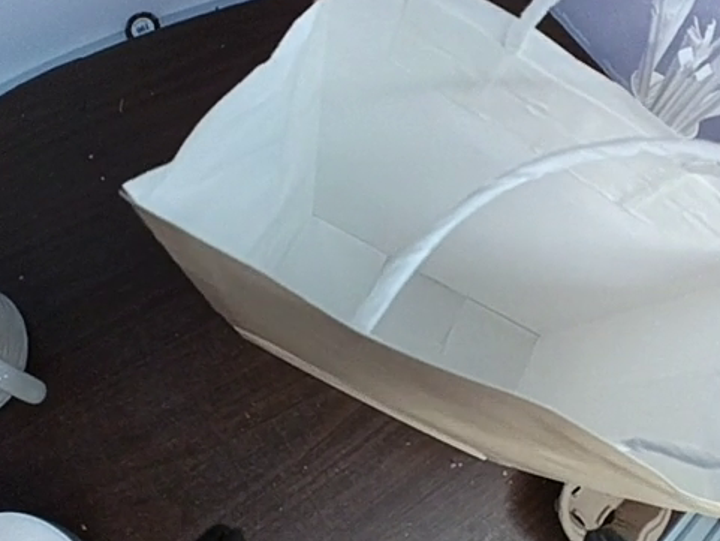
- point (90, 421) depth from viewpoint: 0.323m
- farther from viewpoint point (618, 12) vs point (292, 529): point (618, 12)
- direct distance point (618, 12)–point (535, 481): 0.623m
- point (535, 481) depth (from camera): 0.361m
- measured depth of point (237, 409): 0.348m
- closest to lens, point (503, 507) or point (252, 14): point (503, 507)
